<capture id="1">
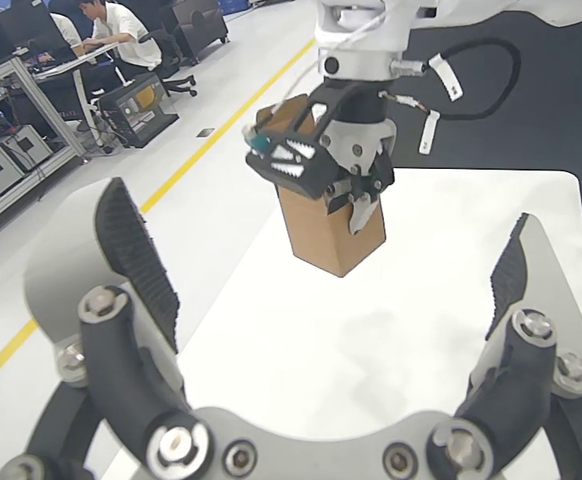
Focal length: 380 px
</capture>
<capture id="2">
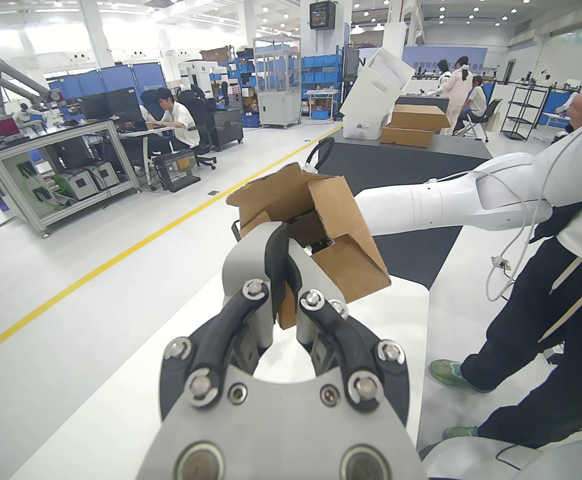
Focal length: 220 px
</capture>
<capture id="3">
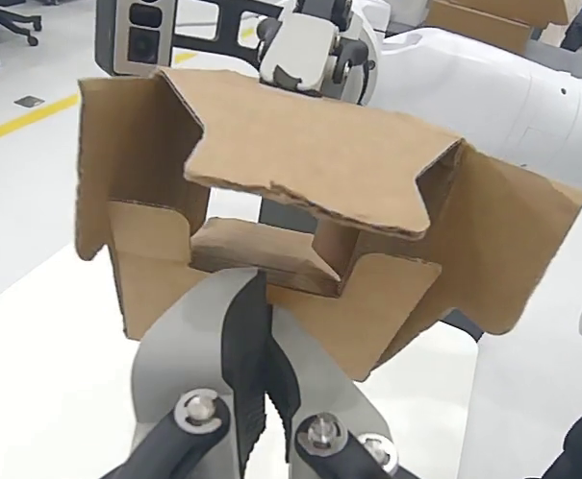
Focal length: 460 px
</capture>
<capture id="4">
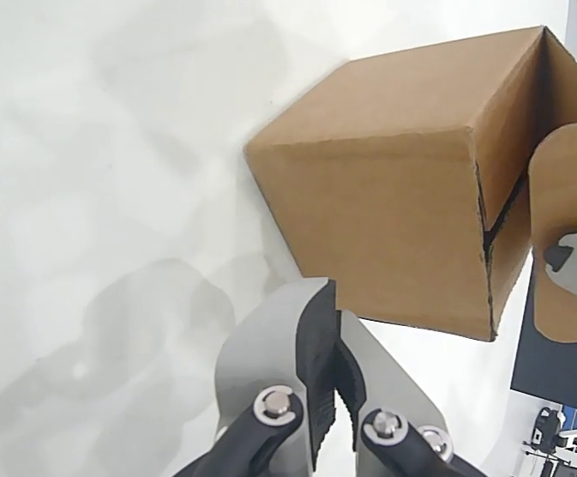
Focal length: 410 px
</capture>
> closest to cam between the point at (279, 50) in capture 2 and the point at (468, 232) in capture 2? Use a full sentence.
The point at (279, 50) in capture 2 and the point at (468, 232) in capture 2 differ in depth, and the closer of them is the point at (468, 232) in capture 2.
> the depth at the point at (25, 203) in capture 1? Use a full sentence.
From the look of it, the point at (25, 203) in capture 1 is 2.93 meters from the camera.
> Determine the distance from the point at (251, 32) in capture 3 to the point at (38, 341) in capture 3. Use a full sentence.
The 3D distance between the point at (251, 32) in capture 3 and the point at (38, 341) in capture 3 comes to 0.43 meters.
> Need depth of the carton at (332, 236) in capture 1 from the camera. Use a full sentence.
The range from the camera to the carton at (332, 236) in capture 1 is 0.40 meters.
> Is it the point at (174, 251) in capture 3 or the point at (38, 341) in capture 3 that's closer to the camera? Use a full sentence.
The nearer to the camera, of the point at (174, 251) in capture 3 and the point at (38, 341) in capture 3, is the point at (174, 251) in capture 3.
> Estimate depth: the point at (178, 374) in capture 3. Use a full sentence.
The point at (178, 374) in capture 3 sits 0.09 meters from the camera.
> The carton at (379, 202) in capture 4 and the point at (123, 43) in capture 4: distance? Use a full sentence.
The real-world distance between the carton at (379, 202) in capture 4 and the point at (123, 43) in capture 4 is approximately 0.08 meters.
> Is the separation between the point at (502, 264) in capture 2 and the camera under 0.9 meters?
nope
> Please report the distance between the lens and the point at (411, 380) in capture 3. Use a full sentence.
The distance from the camera to the point at (411, 380) in capture 3 comes out to 0.57 meters.
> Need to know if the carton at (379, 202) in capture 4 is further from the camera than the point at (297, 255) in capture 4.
nope
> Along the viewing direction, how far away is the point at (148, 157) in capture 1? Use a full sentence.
From the lens, the point at (148, 157) in capture 1 is about 2.86 meters away.
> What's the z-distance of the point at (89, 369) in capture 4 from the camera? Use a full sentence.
The point at (89, 369) in capture 4 sits 0.12 meters from the camera.
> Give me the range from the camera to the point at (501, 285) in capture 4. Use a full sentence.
From the look of it, the point at (501, 285) in capture 4 is 0.14 meters from the camera.
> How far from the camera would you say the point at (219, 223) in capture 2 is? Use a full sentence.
The distance from the camera to the point at (219, 223) in capture 2 is 2.17 meters.
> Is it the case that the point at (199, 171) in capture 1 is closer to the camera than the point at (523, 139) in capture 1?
nope
